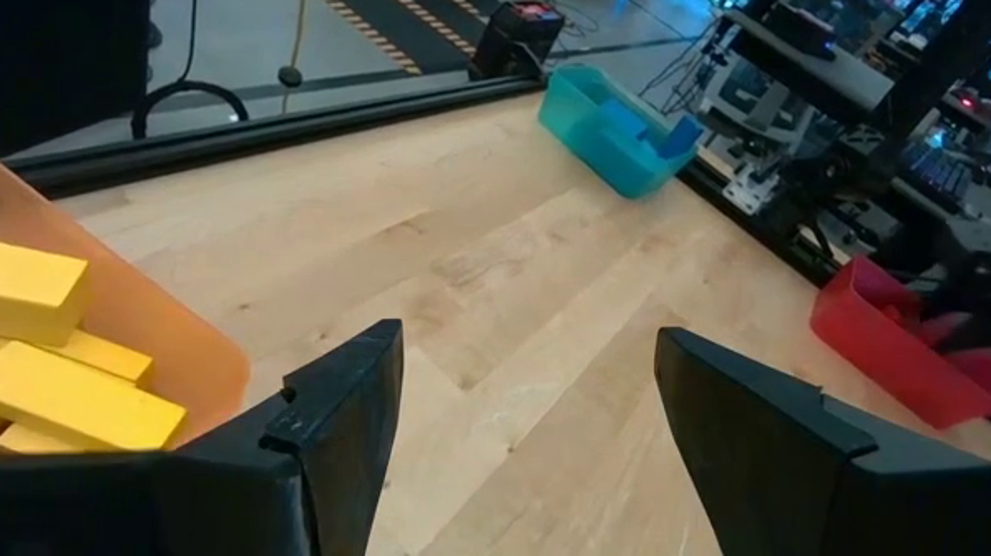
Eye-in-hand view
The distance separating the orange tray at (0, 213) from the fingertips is 320 mm.
